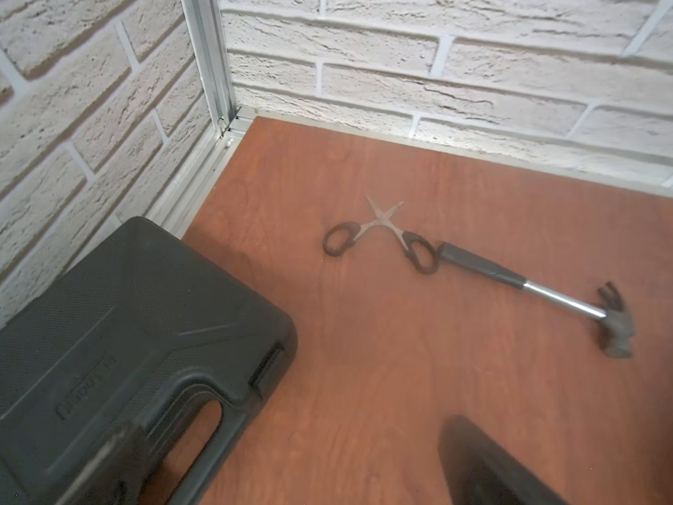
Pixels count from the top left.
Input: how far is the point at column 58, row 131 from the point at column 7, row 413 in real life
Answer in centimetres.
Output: 20.0 centimetres.
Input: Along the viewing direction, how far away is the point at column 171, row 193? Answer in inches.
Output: 15.2 inches.
